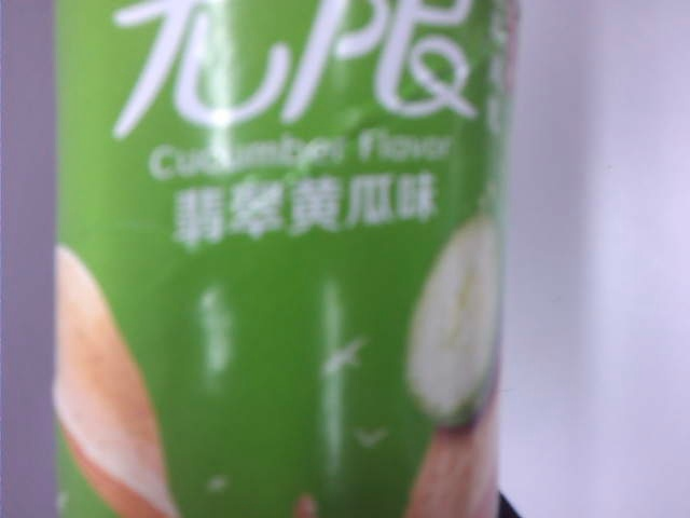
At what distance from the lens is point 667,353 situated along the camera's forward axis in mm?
224

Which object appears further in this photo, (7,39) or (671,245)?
(7,39)

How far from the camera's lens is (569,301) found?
0.808 ft

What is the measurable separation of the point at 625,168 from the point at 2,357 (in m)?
0.54

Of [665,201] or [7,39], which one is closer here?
[665,201]

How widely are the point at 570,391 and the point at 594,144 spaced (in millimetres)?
124

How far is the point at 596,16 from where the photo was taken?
0.25 meters

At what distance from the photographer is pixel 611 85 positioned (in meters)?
0.25

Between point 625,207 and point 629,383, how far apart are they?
83mm

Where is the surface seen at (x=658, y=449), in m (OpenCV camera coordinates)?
(0.137, 0.085, 0.221)

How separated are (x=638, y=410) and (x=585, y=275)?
6.6 cm

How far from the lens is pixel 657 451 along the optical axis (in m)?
0.22

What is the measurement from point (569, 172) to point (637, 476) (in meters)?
0.15

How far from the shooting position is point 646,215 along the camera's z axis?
23.3cm

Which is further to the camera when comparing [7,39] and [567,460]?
[7,39]

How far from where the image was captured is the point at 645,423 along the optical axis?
225mm

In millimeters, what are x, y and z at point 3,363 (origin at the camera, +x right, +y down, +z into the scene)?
(-334, 98, 467)

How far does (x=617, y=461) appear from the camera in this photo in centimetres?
22.9

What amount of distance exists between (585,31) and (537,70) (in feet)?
0.09

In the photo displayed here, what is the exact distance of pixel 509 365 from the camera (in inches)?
10.12

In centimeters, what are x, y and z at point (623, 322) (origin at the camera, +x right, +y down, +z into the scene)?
(12.8, 2.9, 23.4)
